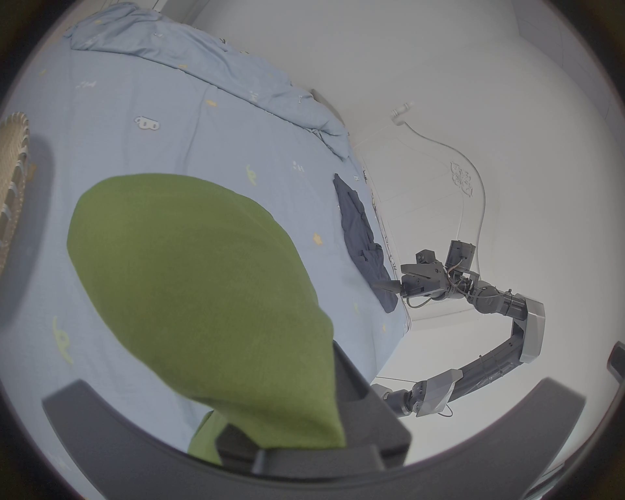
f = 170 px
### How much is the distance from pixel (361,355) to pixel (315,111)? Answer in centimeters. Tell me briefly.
Measured in 3D, the distance from pixel (361,355) to pixel (315,111) is 96.0 centimeters.

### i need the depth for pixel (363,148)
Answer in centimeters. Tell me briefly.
The camera sees pixel (363,148) at a depth of 113.2 centimeters.

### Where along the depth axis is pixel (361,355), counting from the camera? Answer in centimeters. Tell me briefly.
Measured from the camera, pixel (361,355) is 42.8 centimeters away.

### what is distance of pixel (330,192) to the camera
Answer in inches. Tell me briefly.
The camera is separated from pixel (330,192) by 23.8 inches.

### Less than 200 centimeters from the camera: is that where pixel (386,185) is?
Yes

